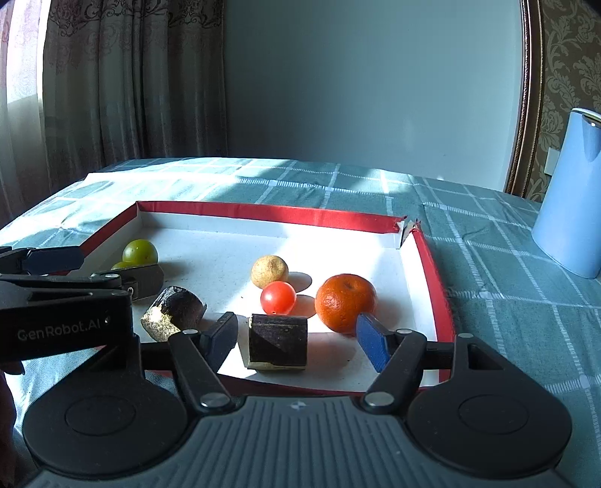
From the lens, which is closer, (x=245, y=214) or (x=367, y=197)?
(x=245, y=214)

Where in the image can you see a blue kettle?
(570,195)

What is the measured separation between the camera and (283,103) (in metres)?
1.056

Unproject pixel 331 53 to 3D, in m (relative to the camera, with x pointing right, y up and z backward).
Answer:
(0.130, 0.745, -0.872)

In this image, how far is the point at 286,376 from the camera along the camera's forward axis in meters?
0.161

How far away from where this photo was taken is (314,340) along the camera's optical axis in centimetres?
18.8

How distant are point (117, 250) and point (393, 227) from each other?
0.300 metres

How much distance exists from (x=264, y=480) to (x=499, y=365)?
0.234 ft

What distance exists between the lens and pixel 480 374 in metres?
0.058

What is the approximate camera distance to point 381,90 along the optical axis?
862mm

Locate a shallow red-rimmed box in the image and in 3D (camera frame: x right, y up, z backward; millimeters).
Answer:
(263, 213), at (-35, 38, -290)

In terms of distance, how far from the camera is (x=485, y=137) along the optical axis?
75.1 cm

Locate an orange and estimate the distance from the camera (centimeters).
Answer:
(345, 301), 18.0 centimeters

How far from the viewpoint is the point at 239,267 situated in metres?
0.251

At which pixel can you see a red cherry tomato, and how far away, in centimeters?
(278, 297), 19.4 centimeters

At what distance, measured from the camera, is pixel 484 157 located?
0.784m

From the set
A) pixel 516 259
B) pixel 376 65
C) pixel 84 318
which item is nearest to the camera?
pixel 84 318

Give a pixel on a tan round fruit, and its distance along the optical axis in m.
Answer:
(269, 270), 0.215 m

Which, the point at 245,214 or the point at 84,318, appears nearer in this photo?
the point at 84,318

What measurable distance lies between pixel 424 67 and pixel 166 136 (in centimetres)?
97.4

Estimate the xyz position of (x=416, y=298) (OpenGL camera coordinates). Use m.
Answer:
(0.098, -0.040, -0.215)

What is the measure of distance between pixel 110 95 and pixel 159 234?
0.752 m
